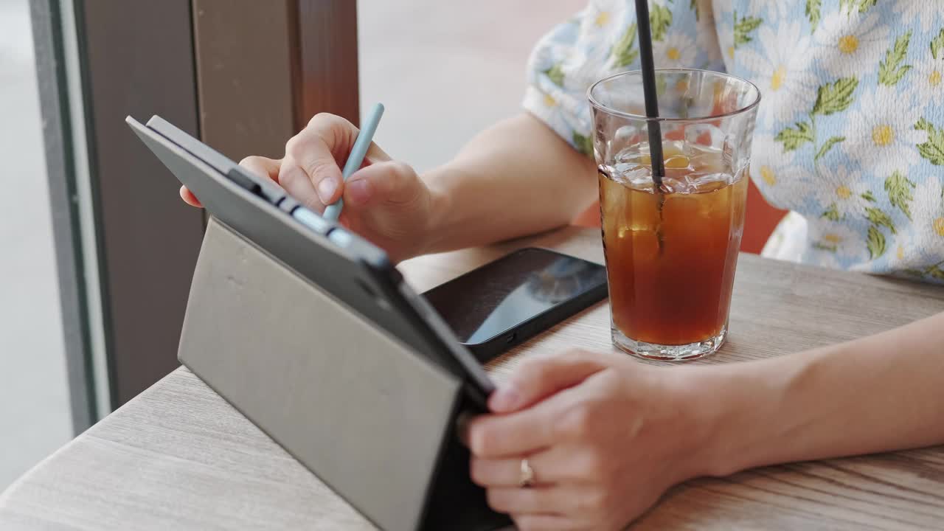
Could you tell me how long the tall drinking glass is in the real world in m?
0.145 meters, roughly.
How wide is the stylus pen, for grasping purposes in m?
Close to 0.007 meters.
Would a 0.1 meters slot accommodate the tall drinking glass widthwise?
yes
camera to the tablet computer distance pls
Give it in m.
I'd estimate 0.602 meters.
